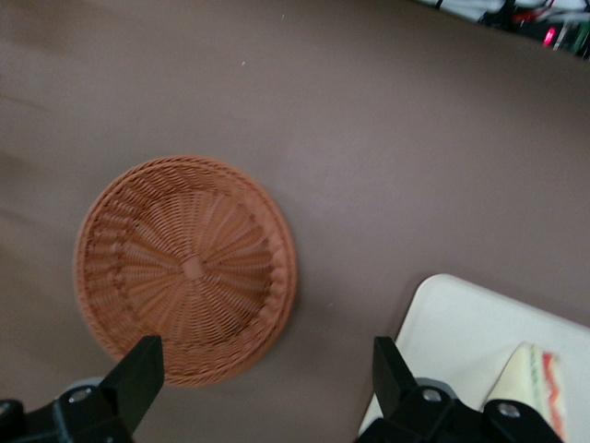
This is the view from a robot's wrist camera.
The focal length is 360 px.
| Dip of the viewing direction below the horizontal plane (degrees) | 84 degrees |
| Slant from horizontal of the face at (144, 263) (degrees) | 1 degree |
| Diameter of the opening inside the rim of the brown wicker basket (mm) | 274 millimetres |
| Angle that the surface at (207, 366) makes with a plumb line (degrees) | 28 degrees |
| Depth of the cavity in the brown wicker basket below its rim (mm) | 45 millimetres |
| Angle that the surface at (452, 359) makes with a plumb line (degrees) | 90 degrees |
